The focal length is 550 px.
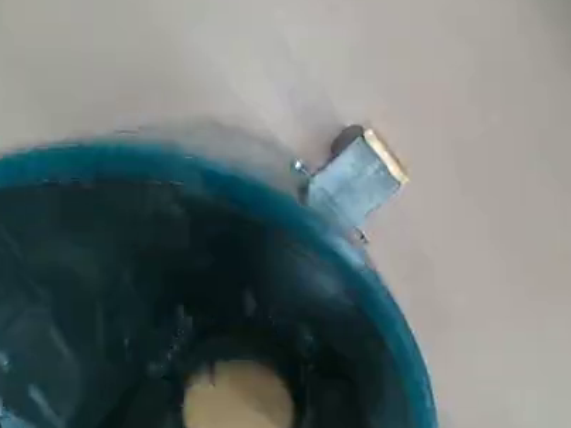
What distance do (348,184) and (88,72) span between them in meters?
0.233

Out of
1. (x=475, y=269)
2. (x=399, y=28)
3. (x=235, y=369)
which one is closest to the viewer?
(x=235, y=369)

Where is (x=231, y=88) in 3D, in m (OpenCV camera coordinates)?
(-0.041, -0.094, 0.411)

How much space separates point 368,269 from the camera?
166 mm

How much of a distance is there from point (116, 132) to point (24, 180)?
267 millimetres

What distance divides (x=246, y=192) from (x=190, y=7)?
29.0 cm

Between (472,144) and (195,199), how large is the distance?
31.8cm

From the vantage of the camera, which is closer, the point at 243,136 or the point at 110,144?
the point at 110,144

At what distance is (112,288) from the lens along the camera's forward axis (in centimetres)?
16.0

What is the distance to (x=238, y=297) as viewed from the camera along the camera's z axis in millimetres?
162

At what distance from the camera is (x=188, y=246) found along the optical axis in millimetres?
159

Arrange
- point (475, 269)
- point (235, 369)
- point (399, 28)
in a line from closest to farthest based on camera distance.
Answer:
point (235, 369)
point (399, 28)
point (475, 269)

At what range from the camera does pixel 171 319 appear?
16.2cm

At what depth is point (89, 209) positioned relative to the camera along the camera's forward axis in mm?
157

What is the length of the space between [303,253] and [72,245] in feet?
0.220

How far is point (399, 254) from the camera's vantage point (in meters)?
0.432

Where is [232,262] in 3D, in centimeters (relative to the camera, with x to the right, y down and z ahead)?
(-1.6, 1.4, 16.0)

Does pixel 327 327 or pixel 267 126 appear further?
pixel 267 126

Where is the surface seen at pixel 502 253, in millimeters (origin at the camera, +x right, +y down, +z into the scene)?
(172, 32, 435)

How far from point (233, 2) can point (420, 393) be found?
12.76 inches

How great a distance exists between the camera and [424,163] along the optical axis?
42.3 cm

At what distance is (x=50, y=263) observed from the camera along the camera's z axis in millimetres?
159

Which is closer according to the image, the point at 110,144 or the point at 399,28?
the point at 110,144
